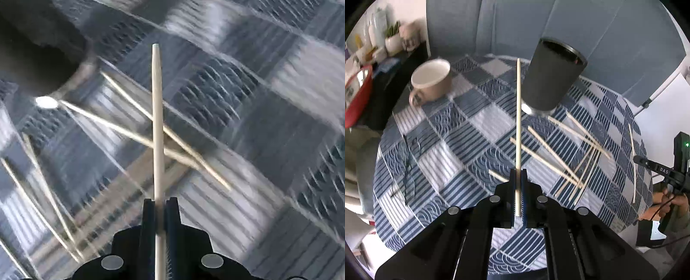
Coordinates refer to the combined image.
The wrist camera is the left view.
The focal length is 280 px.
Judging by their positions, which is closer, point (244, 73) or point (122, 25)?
point (244, 73)

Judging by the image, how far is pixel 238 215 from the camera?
0.213 metres

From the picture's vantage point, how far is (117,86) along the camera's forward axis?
30.0 cm

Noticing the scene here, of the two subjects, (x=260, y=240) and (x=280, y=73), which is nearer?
(x=260, y=240)

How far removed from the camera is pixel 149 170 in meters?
0.253

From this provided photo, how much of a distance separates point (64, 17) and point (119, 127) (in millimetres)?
149

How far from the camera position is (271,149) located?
0.224 m

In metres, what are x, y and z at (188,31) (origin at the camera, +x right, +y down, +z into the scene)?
(0.020, -0.122, 0.300)

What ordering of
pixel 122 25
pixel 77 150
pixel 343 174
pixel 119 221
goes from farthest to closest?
pixel 122 25 → pixel 77 150 → pixel 119 221 → pixel 343 174

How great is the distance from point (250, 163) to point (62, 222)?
19.2 centimetres

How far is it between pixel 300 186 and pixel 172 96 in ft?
0.486

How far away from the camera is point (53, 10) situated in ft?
0.869

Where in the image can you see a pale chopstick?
[159, 154]

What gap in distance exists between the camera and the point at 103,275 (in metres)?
0.073

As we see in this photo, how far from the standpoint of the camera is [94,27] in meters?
0.364

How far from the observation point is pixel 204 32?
0.293m

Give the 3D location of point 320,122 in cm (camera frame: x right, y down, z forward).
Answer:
(12.8, -1.5, 21.6)

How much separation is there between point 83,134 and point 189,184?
0.135 meters
